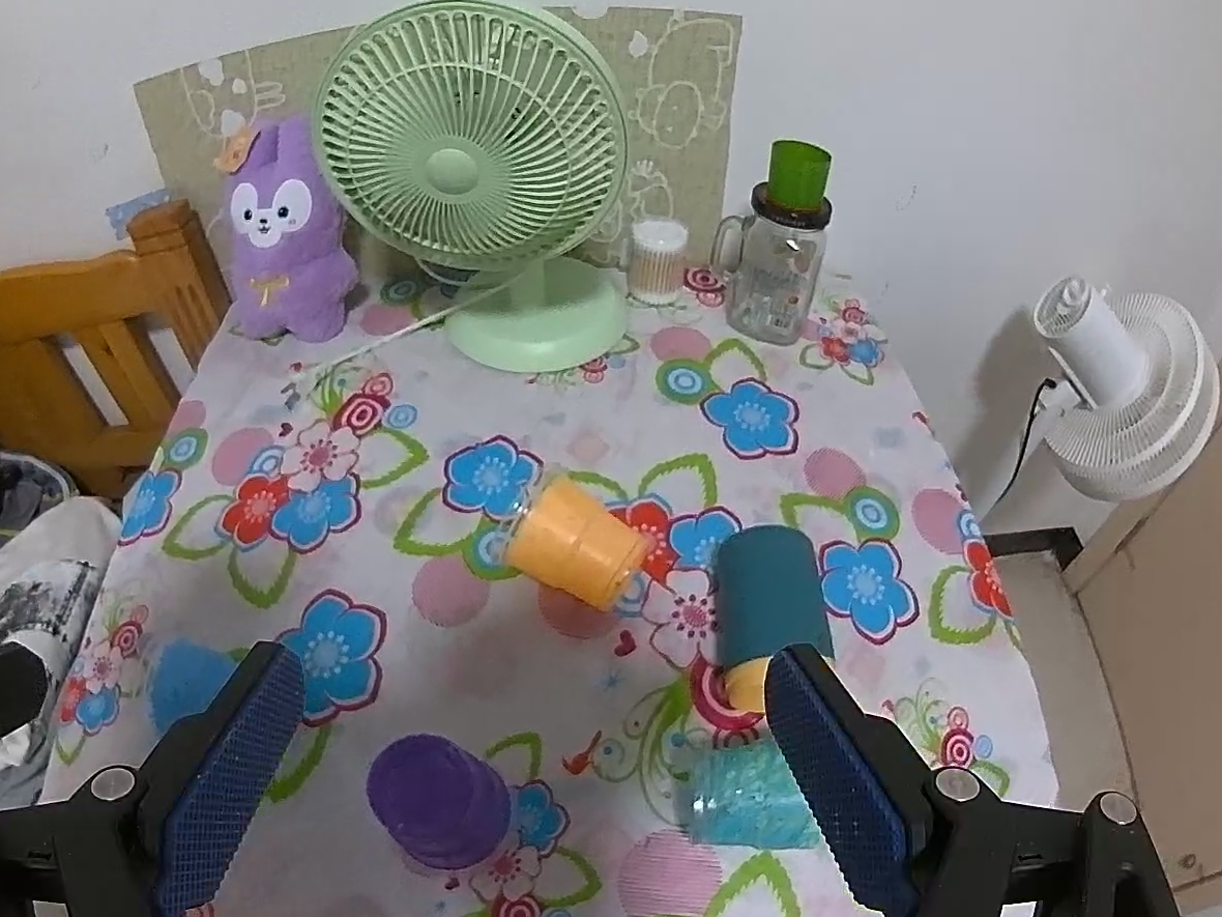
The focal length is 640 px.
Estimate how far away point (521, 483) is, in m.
0.47
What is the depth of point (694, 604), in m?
0.41
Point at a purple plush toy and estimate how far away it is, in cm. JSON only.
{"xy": [292, 275], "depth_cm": 55.3}
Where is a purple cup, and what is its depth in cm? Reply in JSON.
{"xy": [442, 803], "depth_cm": 26.0}
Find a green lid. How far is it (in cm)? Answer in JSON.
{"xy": [798, 167], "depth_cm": 44.4}
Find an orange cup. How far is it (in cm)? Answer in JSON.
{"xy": [569, 542], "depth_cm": 37.6}
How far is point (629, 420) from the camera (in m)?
0.52
